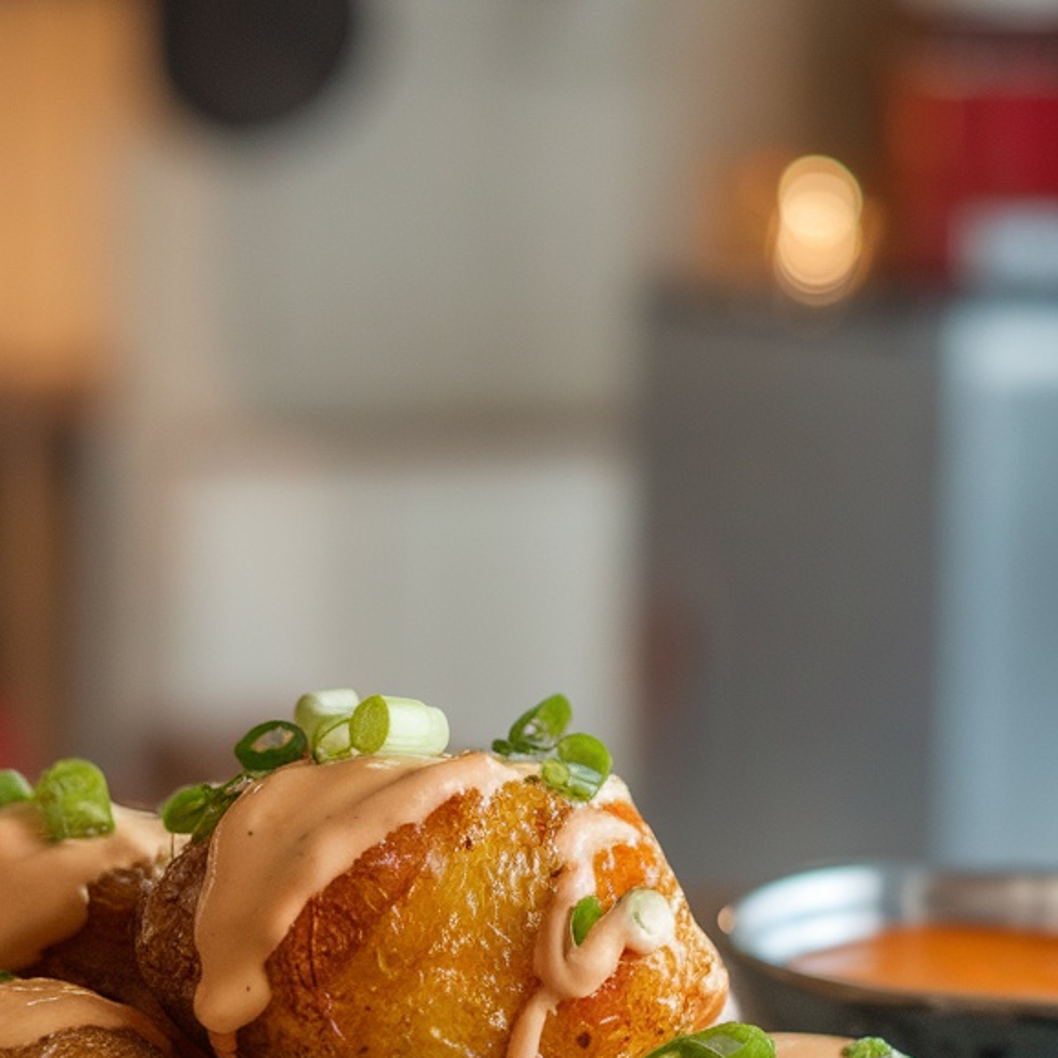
Prompt: Looking at this photo, what's the depth of the roasted potato at pixel <444, 973> in millimeters? Return JSON.
Response: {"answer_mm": 509}

